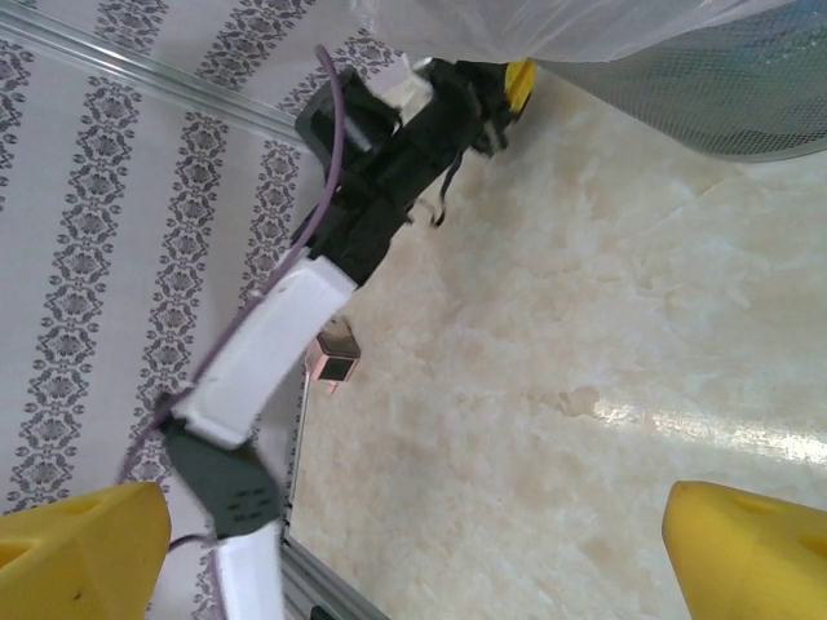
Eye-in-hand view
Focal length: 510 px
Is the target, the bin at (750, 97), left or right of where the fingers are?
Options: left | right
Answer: right
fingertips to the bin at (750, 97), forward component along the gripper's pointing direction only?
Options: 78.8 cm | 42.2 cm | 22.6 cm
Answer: 22.6 cm
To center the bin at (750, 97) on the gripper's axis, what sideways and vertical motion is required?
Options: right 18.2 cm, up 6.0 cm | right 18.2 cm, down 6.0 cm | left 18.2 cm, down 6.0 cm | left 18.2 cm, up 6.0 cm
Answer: right 18.2 cm, up 6.0 cm
